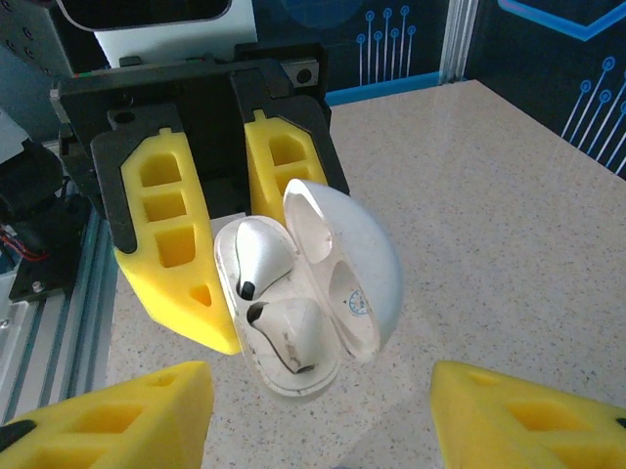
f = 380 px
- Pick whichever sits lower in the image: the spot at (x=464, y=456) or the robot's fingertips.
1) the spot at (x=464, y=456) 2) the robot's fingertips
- 1
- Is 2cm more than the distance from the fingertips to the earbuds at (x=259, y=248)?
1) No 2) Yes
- 1
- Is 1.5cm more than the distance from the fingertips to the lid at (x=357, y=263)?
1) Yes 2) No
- 2
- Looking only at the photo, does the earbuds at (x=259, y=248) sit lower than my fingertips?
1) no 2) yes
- 1
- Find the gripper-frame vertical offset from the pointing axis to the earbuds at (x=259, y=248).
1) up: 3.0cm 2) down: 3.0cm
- 1
